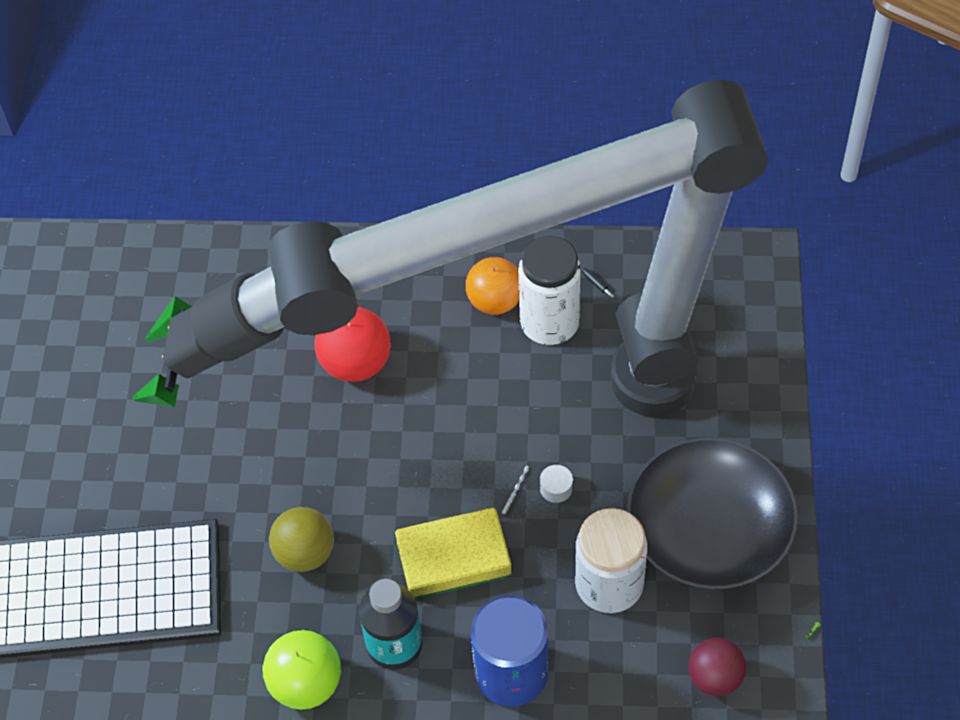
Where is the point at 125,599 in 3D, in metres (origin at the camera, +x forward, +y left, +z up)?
(1.896, 0.366, -0.247)

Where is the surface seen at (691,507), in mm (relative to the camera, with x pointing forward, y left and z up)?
(1940, -223, -156)

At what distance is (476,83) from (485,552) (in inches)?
66.49

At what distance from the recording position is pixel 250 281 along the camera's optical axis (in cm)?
167.8

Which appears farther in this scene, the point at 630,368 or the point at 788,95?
the point at 788,95

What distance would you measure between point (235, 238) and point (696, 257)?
0.617 metres

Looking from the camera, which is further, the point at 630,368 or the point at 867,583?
the point at 867,583

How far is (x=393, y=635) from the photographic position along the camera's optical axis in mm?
1787

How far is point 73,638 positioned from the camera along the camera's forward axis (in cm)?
187.5

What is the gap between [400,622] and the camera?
1784mm

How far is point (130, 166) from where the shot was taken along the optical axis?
3349mm

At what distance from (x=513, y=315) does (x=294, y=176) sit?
52.29 inches

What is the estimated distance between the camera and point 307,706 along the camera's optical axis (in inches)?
71.16

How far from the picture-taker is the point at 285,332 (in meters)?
2.079

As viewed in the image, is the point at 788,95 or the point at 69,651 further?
the point at 788,95

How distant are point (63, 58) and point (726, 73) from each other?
49.30 inches

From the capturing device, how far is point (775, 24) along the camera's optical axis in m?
3.474
